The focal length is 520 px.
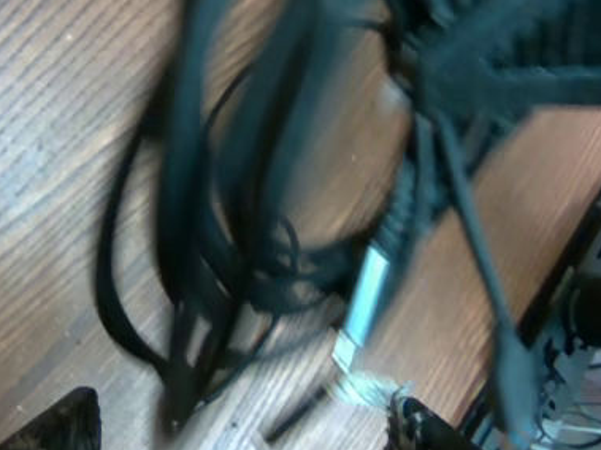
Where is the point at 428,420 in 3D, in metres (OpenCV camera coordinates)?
(0.020, 0.031, 0.082)

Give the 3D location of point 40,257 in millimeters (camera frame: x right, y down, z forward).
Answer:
(-155, 19, 293)

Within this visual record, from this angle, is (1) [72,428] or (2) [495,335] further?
(2) [495,335]

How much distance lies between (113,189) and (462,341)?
315 mm

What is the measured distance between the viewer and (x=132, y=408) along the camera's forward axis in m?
0.314

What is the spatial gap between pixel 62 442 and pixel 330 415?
33.7 cm

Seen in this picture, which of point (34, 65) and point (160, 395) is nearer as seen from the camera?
point (34, 65)

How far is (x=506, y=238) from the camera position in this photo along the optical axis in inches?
19.19

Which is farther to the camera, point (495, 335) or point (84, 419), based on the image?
point (495, 335)

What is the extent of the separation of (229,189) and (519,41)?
10.49 inches

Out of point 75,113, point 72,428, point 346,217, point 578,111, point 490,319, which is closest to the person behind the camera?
point 72,428

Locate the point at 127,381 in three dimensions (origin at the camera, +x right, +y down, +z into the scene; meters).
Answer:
(-0.109, 0.098, 0.314)

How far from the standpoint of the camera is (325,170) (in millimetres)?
396

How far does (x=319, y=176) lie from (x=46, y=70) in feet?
0.655

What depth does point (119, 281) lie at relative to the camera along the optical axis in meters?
0.315

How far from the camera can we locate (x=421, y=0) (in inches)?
4.18

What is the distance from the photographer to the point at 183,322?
334mm

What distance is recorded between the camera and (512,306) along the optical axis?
0.485m

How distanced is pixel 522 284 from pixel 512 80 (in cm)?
42.6

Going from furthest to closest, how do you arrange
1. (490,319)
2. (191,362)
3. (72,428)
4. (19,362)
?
(490,319), (191,362), (19,362), (72,428)

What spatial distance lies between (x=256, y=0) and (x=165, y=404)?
0.289m

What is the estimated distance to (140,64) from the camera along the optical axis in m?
0.330

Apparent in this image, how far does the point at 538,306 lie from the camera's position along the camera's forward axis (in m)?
0.494
